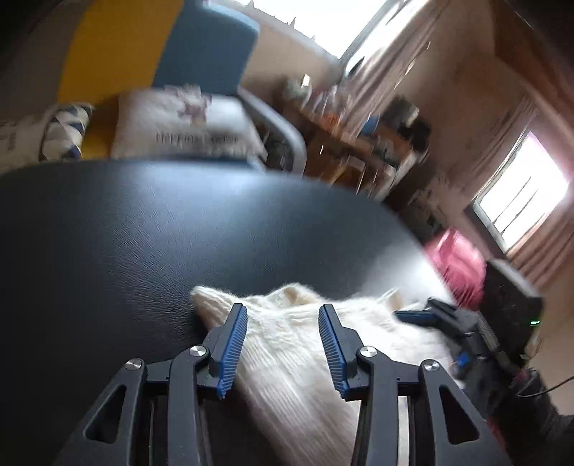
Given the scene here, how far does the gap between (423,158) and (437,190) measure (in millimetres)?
457

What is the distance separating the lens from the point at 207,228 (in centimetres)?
22.2

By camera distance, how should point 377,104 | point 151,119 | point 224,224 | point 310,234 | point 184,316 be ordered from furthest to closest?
point 377,104 > point 151,119 > point 310,234 > point 224,224 > point 184,316

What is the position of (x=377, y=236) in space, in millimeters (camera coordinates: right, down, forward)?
(196, -27, 423)

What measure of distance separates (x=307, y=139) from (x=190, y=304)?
1.209m

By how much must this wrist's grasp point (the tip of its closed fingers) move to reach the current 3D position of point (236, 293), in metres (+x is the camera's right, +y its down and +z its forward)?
(-0.041, 0.004, 0.062)

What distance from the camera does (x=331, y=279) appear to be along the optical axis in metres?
0.266

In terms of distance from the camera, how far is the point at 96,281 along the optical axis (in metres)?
0.129

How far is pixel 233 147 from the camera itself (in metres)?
0.681

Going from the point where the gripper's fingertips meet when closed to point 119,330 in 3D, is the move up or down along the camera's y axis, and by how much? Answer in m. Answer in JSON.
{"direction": "down", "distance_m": 0.023}

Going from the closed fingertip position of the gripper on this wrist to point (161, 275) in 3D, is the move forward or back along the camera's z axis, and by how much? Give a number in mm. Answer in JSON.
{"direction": "forward", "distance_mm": 35}

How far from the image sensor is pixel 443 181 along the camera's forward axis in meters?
2.064

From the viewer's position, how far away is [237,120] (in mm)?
668

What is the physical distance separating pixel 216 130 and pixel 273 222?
1.728 feet

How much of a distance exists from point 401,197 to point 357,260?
2544 millimetres

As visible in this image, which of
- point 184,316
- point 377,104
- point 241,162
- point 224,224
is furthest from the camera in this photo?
point 377,104

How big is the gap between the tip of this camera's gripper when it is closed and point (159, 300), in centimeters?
9.9

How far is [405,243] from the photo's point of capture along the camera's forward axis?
0.488m

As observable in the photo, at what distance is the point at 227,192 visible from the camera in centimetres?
27.8

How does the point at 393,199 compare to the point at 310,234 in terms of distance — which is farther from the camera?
the point at 393,199

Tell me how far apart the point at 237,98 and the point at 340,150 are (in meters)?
0.771

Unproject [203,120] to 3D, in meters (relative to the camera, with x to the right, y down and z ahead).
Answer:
(-0.251, -0.414, 0.586)

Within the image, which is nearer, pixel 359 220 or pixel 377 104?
pixel 359 220

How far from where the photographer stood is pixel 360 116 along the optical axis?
4.301 ft

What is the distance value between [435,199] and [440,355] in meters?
2.742

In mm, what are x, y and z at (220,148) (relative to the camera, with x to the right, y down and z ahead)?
(-203, -334, 651)

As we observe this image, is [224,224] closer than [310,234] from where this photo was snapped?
Yes
